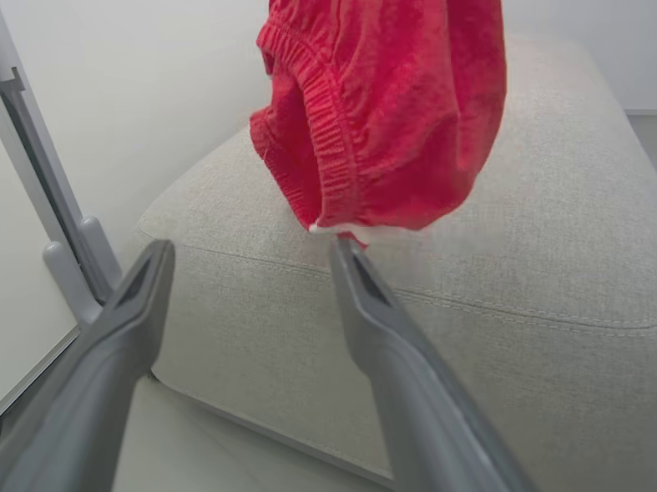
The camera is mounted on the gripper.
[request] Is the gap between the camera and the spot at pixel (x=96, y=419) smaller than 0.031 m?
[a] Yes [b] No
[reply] [b]
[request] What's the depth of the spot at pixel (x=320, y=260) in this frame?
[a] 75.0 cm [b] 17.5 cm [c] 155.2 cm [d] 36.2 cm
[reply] [d]
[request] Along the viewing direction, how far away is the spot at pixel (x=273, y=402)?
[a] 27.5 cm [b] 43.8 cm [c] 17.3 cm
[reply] [b]
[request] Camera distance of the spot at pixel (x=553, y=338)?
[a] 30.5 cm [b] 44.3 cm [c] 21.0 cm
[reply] [a]
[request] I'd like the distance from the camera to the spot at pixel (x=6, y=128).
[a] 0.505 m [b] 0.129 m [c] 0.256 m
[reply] [a]
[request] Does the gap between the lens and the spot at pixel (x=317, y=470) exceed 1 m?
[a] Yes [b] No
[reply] [b]
